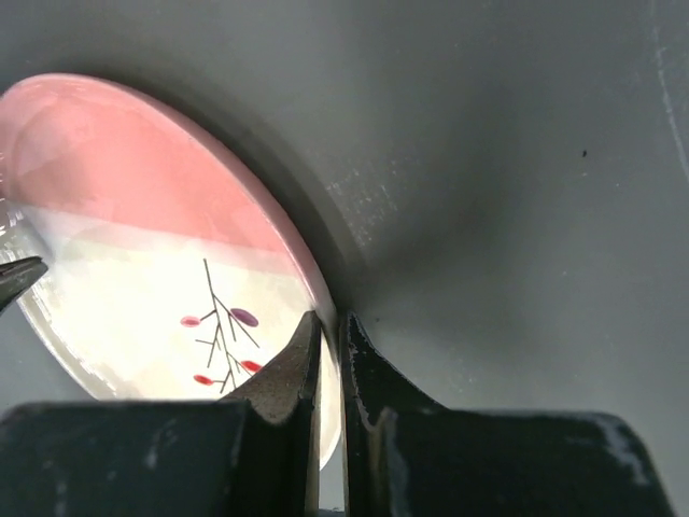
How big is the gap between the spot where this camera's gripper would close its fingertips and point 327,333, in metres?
0.030

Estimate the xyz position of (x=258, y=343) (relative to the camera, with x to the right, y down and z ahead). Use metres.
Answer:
(-0.036, 0.034, 0.176)

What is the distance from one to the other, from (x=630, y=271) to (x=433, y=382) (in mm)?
73

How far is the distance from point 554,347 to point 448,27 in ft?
0.300

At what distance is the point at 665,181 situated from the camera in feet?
0.303

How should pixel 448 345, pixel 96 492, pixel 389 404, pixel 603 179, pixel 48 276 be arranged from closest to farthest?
pixel 96 492 → pixel 389 404 → pixel 603 179 → pixel 448 345 → pixel 48 276

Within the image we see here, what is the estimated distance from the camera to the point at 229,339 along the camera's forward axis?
0.186m

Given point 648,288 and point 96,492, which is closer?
point 96,492

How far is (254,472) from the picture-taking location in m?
0.038

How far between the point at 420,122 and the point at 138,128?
100mm

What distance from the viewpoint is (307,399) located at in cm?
7.7

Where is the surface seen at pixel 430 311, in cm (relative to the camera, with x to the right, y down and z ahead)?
(2.8, 1.6, 13.7)

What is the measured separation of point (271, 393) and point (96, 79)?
0.132m

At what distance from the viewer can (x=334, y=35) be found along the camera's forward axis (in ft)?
0.360

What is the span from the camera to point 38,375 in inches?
13.12

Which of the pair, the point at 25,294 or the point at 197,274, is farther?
the point at 25,294

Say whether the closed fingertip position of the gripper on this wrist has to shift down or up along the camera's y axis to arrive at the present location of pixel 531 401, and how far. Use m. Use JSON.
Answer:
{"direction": "down", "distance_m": 0.025}

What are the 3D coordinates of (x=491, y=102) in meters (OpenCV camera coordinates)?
(0.035, -0.038, 0.101)

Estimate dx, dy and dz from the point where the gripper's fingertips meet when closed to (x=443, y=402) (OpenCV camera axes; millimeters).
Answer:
(39, 31, 3)

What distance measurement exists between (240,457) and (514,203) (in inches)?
3.83

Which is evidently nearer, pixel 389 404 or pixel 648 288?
pixel 389 404

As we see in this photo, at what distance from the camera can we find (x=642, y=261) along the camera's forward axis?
102 millimetres

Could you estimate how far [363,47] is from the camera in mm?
108

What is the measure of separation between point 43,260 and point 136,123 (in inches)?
5.00

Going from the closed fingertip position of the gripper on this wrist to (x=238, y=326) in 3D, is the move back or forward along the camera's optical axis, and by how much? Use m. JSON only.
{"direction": "forward", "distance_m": 0.029}

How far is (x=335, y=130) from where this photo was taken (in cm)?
12.2

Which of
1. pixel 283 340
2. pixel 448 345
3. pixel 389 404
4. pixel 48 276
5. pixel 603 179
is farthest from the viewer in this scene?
pixel 48 276
